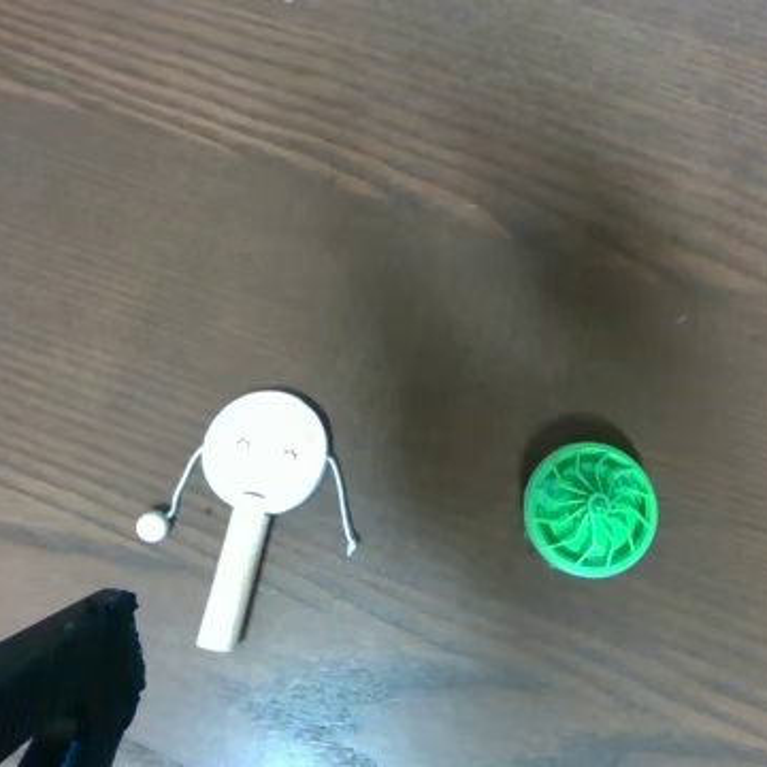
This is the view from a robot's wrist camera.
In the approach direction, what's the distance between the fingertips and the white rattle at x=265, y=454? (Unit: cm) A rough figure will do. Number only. 17
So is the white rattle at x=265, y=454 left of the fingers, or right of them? left
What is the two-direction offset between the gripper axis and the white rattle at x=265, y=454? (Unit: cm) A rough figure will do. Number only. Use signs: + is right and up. -8, -8
